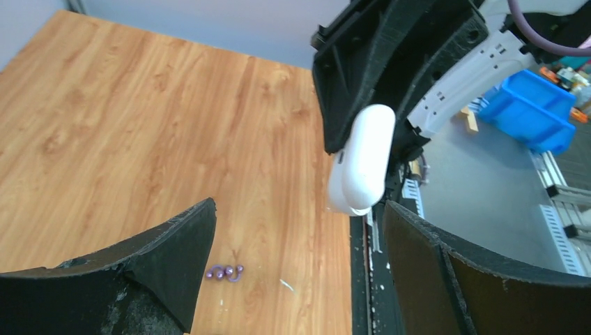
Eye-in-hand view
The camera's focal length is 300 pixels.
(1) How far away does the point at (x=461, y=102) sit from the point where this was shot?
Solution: I'd estimate 51.0 cm.
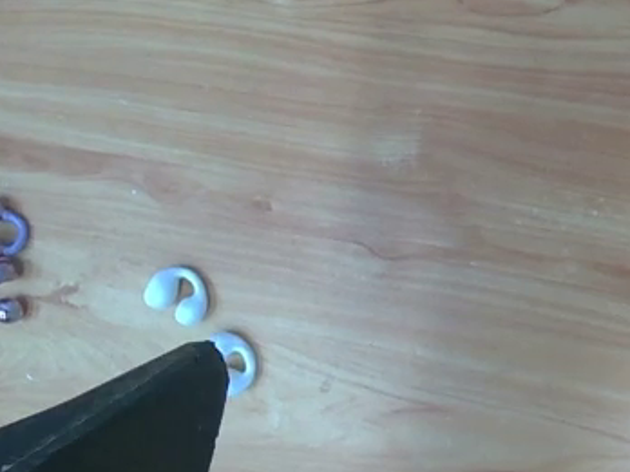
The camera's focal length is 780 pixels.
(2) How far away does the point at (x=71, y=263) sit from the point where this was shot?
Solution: I'd estimate 39.5 cm.
